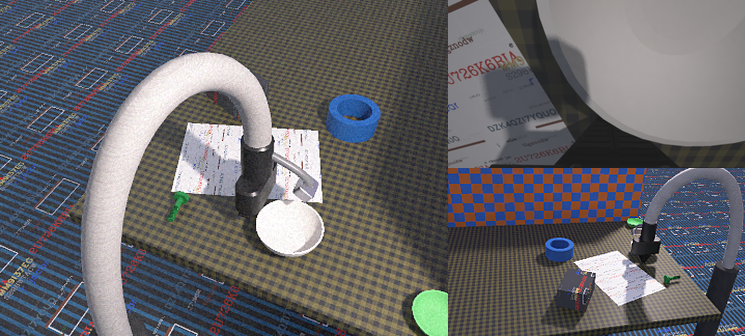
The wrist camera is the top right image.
What depth would a depth sensor at the camera report for the surface at (722, 147)?
1. 5.4 inches 2. 19.1 inches 3. 8.2 inches 4. 12.5 inches
1

If I'm looking through this camera, how far away is the surface at (700, 127)?
1. 1.6 inches 2. 0.9 inches 3. 2.8 inches 4. 0.5 inches
3

Answer this for the image: the surface at (489, 96) closer to the camera than the surface at (458, 24)?
1. Yes 2. No
2

How far back from the lens is the surface at (677, 6)?
1. 2.9 inches 2. 6.4 inches 3. 4.3 inches
1

Can you tell if the surface at (518, 44) is more than 1.5 inches away from the camera?
1. No 2. Yes
2

Give me the direct distance from the surface at (458, 24) to the surface at (700, 127).
1. 2.4 inches 2. 5.1 inches
2

Would you say the surface at (658, 93) sits under 7 inches away from the camera?
1. Yes 2. No
1

